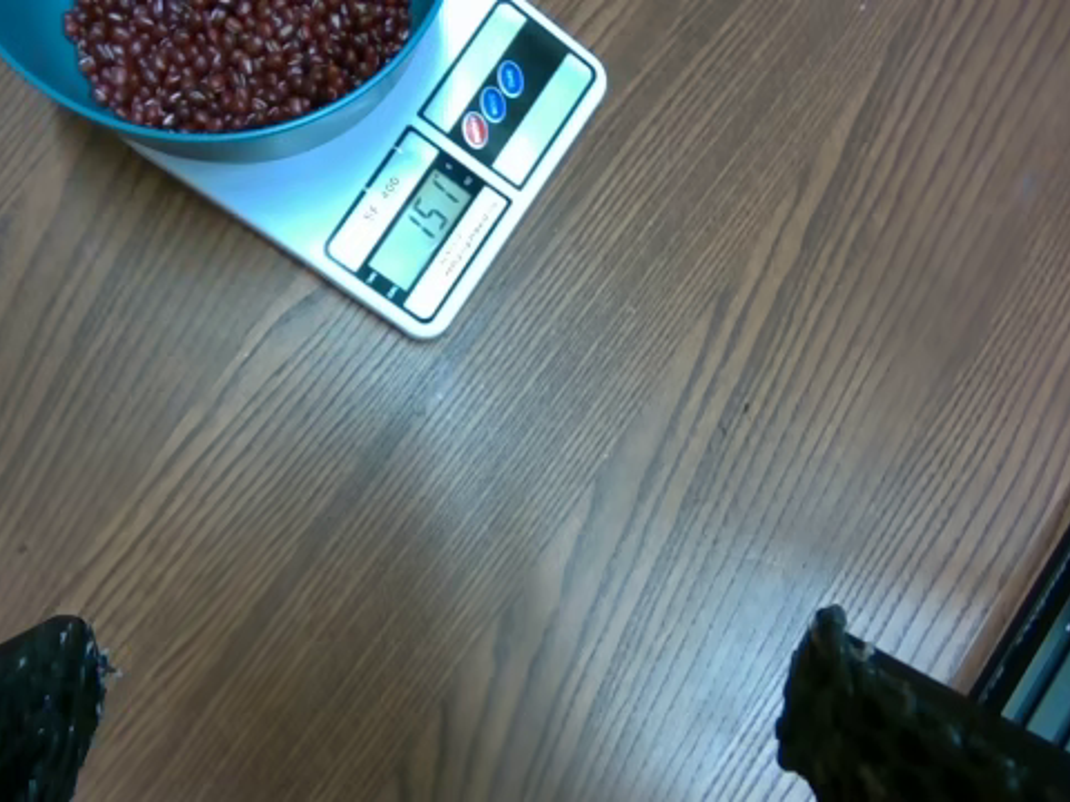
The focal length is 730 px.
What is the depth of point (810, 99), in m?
0.35
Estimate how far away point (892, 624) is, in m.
0.34
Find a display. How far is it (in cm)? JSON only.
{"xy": [431, 214], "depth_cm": 31.3}
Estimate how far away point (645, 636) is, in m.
0.33
